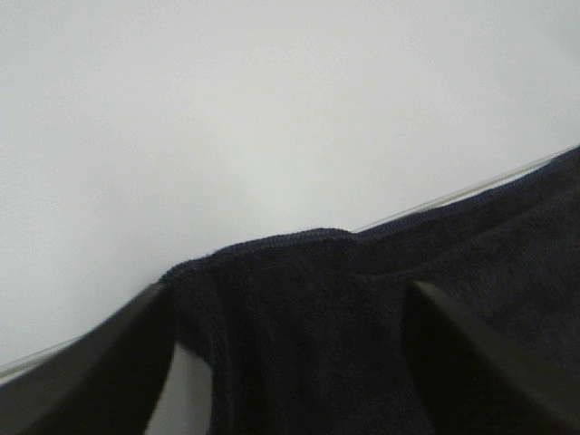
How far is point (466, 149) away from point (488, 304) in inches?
3.71

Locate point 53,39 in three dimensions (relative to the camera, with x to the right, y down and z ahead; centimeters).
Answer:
(-13.9, -9.4, 26.8)

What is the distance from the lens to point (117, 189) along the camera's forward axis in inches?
8.40

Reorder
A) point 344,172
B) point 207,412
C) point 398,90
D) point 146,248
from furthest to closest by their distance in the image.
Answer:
point 398,90, point 344,172, point 146,248, point 207,412

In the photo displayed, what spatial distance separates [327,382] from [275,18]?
0.780 feet

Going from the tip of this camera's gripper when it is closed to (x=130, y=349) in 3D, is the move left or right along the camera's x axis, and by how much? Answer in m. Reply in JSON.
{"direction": "left", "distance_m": 0.032}

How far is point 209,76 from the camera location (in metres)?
0.27

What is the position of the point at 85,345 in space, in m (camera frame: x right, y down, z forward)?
(-0.038, 0.028, 0.085)

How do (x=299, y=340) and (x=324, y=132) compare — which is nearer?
(x=299, y=340)

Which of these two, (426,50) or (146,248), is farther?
(426,50)

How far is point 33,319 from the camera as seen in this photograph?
0.17 meters

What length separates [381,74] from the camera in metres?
0.29

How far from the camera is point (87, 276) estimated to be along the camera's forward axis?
0.614ft

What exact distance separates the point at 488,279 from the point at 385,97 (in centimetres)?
12.4

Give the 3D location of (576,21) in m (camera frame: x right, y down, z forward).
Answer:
(0.227, -0.139, 0.354)

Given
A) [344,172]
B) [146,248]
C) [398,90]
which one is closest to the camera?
[146,248]

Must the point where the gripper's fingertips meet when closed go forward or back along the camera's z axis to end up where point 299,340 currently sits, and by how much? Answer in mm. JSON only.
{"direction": "forward", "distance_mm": 60}

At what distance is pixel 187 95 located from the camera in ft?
0.84

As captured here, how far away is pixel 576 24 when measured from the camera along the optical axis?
0.35 metres

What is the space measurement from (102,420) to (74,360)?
11mm

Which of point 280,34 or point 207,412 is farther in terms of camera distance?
point 280,34

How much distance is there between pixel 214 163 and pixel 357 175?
0.247ft

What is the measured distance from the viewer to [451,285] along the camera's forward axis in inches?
8.07

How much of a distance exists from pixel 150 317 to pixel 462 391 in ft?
0.22

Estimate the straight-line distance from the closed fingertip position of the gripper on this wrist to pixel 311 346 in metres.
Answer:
0.07

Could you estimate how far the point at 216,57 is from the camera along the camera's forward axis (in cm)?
27.8

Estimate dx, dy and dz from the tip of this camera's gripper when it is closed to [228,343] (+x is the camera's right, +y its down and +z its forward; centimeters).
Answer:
(-2.3, 2.5, 5.6)
